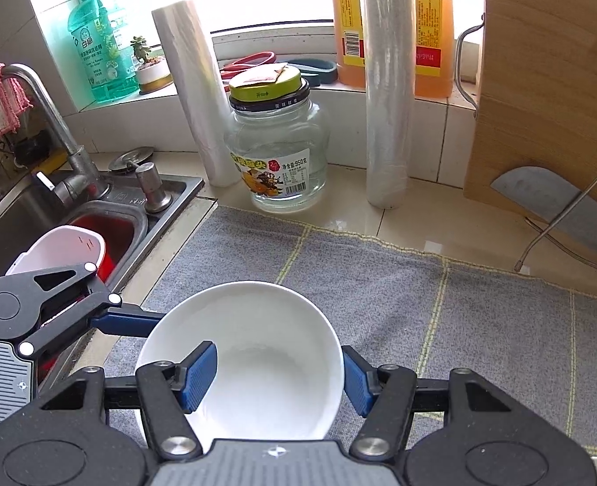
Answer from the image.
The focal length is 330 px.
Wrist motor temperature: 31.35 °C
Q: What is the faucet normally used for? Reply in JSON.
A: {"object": "faucet", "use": "supplying running water to the sink"}
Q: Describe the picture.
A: A robot gripper is positioned around a white bowl on a grey cloth with yellow stitching, on a kitchen counter beside a sink, with a glass jar and bottles near the window.
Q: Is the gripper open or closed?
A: Open, with its fingers apart
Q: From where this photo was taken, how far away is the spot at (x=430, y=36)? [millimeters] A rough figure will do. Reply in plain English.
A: The spot at (x=430, y=36) sits about 271 millimeters away.
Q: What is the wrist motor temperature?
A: The wrist motor temperature is 31.35 °C.
